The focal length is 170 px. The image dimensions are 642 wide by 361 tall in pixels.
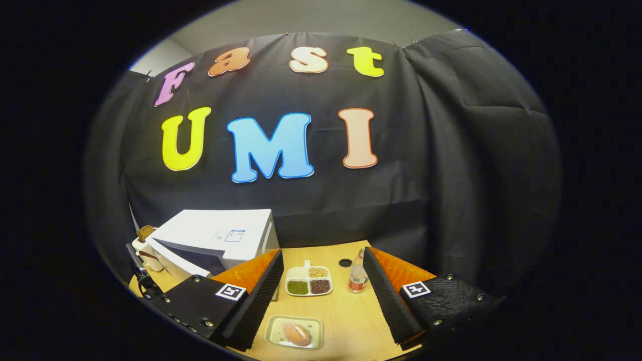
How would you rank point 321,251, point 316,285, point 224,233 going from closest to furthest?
point 224,233 < point 316,285 < point 321,251

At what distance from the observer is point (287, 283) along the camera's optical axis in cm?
44.1

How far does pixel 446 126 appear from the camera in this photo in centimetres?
50.1

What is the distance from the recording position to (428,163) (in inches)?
24.87

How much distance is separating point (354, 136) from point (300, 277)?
646 mm

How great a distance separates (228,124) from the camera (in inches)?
20.73

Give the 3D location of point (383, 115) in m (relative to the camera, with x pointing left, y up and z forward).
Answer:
(-0.276, 0.348, 0.613)

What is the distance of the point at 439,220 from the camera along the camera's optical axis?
22.68 inches

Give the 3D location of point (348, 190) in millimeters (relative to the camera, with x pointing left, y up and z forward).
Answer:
(-110, -29, 654)

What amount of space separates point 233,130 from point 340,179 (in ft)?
1.608

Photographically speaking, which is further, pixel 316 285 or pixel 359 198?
pixel 359 198

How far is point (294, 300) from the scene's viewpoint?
0.370m

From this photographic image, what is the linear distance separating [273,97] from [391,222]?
0.829m

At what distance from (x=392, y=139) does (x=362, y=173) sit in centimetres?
22.5

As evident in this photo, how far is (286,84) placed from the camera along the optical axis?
1.756 ft

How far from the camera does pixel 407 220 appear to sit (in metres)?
0.690

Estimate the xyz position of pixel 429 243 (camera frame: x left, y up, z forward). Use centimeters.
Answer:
(-55.0, -34.5, 63.3)

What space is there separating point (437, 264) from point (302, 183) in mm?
806

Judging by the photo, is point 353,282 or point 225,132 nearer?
point 353,282

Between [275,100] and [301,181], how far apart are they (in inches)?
15.47

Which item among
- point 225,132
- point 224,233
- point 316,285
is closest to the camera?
point 224,233

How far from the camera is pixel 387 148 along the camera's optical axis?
643 mm
